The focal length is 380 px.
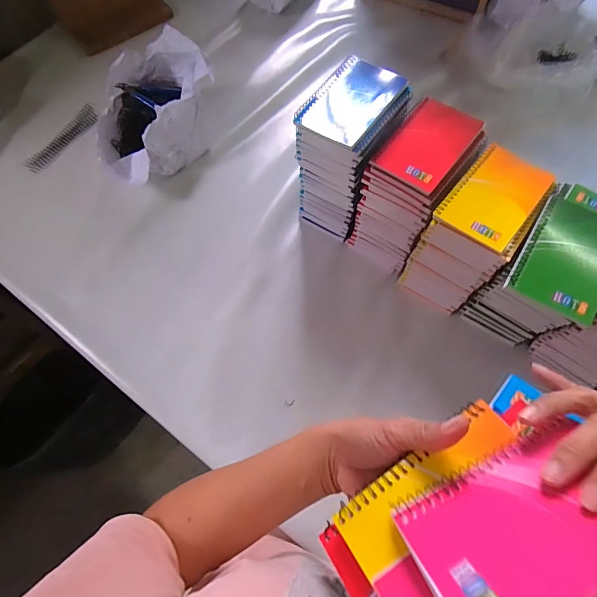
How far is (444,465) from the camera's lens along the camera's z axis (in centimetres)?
25.0

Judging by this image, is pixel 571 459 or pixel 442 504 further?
pixel 442 504

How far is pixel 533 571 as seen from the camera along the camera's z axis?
0.592 ft

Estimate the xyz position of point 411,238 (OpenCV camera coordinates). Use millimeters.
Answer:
(146, -78, 486)

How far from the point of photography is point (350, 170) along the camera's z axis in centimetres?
45.3

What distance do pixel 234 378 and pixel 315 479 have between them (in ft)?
0.766

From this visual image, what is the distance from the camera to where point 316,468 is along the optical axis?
0.995 ft

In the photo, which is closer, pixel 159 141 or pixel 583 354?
pixel 583 354

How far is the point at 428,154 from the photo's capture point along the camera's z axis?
0.431 metres

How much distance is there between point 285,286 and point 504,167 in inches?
12.62

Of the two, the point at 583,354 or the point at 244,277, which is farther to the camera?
the point at 244,277

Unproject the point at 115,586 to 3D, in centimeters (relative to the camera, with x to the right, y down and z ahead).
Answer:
(-11.2, 17.6, 23.4)

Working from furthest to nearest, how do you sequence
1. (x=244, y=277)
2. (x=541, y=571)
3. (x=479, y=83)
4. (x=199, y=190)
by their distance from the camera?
(x=479, y=83) → (x=199, y=190) → (x=244, y=277) → (x=541, y=571)

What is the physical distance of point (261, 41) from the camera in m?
0.766

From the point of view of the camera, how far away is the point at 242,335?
1.764ft

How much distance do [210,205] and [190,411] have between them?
33.2 centimetres

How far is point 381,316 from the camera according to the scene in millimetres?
547

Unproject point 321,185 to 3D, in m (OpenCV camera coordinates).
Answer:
(0.031, -0.158, 0.522)

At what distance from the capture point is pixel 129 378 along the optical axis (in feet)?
1.684

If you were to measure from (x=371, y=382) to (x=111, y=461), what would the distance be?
3.356ft

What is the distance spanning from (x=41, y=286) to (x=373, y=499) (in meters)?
0.571

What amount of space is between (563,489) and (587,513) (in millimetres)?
13

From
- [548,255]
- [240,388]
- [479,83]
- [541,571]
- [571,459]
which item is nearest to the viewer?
[541,571]
